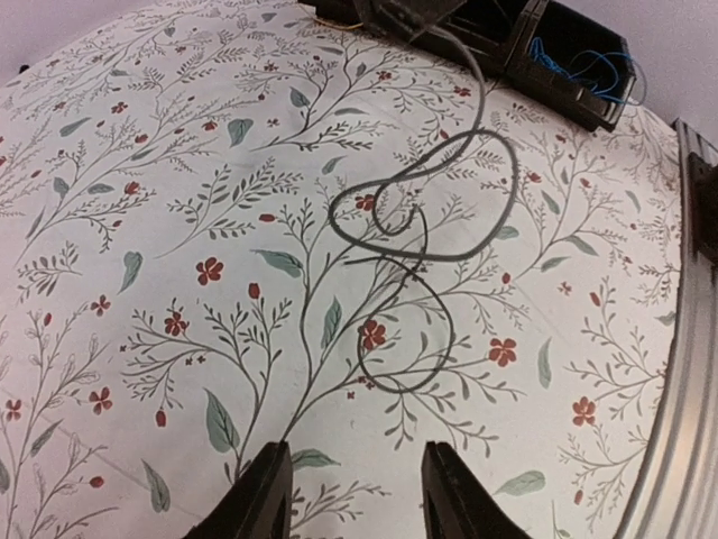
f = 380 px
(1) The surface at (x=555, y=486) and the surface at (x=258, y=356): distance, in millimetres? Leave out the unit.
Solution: 170
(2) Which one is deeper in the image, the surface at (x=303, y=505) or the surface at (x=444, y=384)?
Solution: surface at (x=444, y=384)
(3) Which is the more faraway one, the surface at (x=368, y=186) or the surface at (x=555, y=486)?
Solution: surface at (x=368, y=186)
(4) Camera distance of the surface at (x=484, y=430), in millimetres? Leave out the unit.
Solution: 173
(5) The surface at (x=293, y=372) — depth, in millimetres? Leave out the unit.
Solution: 180
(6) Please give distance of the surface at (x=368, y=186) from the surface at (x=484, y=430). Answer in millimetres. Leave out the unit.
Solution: 164
